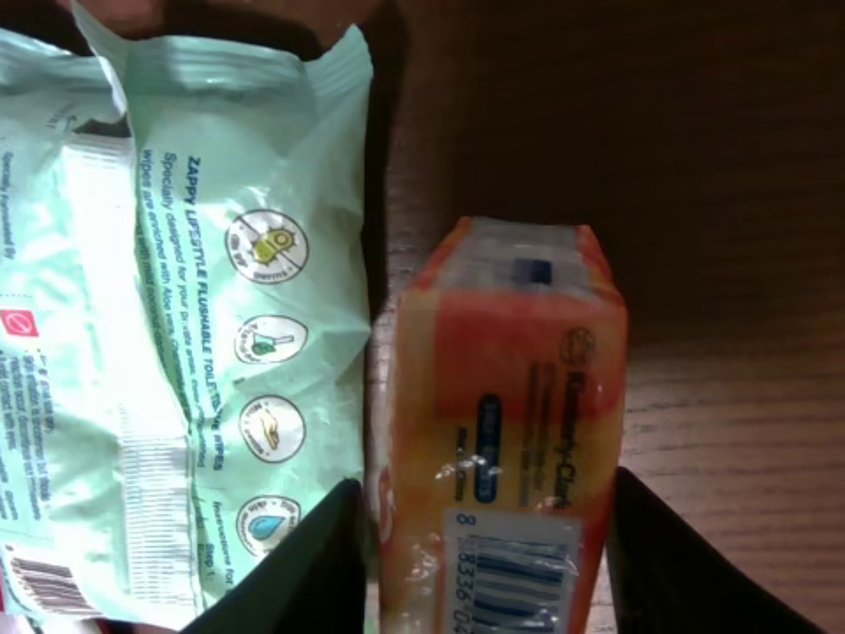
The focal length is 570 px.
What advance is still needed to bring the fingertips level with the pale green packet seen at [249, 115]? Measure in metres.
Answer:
Around 0.021 m.
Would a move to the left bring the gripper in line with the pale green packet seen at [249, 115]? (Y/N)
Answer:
Y.
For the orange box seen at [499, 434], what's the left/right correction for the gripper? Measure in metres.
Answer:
Right: 0.003 m.
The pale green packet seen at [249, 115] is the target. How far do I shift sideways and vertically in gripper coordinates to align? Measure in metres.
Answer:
Left: 0.035 m, up: 0.063 m.
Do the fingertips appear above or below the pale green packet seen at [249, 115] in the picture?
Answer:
Below.
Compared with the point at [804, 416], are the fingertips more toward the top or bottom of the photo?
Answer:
Bottom.
